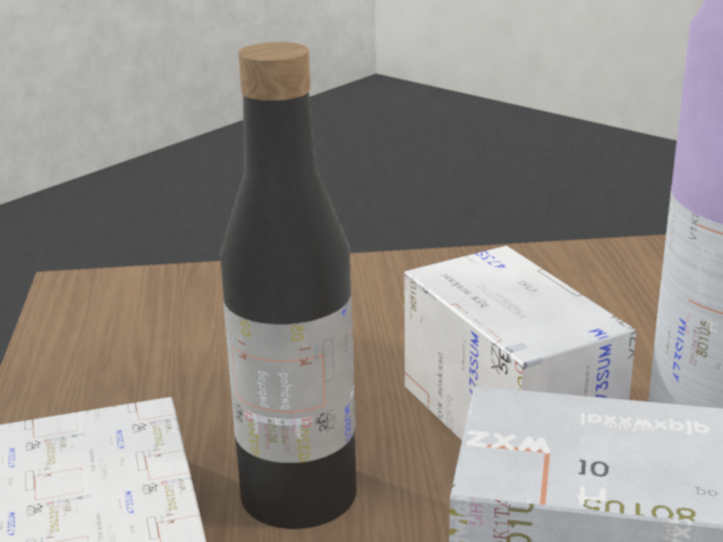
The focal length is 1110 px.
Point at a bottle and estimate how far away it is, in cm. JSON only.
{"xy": [287, 307], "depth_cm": 49.2}
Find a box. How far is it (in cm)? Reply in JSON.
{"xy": [507, 335], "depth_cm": 55.9}
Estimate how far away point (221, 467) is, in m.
0.593
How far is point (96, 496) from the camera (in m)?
0.510
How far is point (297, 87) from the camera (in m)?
0.467
